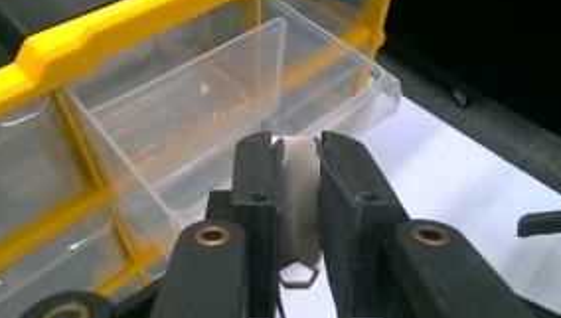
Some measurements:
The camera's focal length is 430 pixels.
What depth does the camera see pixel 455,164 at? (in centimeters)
about 54.6 centimeters
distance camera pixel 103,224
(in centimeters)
about 25.4 centimeters
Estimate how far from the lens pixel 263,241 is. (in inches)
about 3.1 inches
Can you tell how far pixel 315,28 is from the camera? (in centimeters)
about 21.7 centimeters
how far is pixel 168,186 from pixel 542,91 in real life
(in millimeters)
about 1333 millimeters
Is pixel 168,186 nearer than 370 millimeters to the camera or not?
yes
